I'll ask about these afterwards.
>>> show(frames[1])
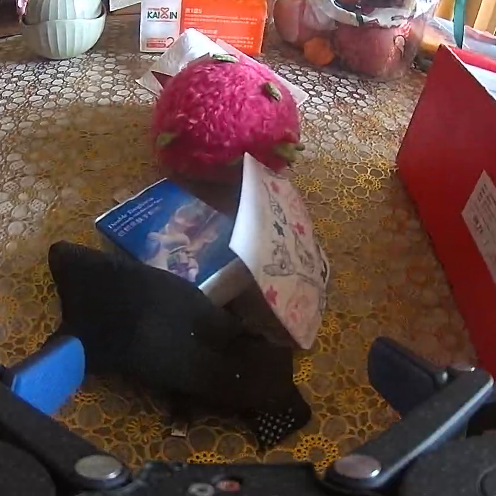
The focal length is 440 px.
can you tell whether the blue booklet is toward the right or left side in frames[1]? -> Left
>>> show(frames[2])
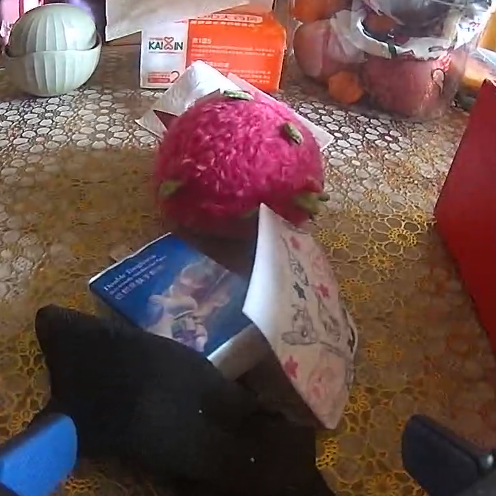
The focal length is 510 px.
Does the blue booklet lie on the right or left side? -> Left
